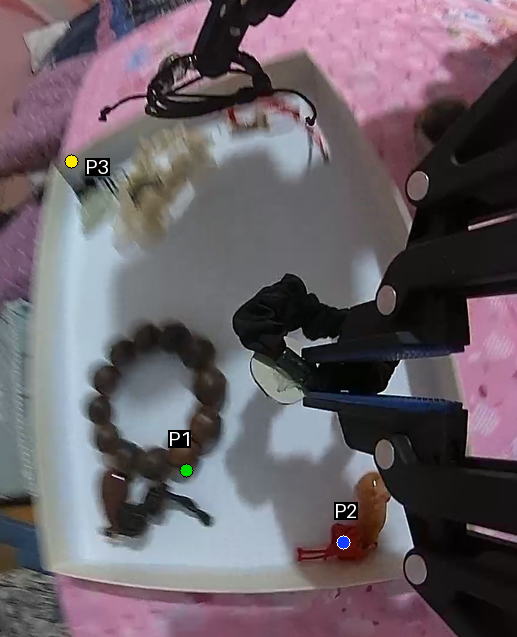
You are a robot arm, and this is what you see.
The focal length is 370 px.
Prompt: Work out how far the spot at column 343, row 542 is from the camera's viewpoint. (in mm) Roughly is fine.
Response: 147 millimeters

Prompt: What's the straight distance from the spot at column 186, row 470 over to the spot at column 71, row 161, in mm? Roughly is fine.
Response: 280 millimeters

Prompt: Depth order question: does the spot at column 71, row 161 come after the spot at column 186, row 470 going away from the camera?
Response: Yes

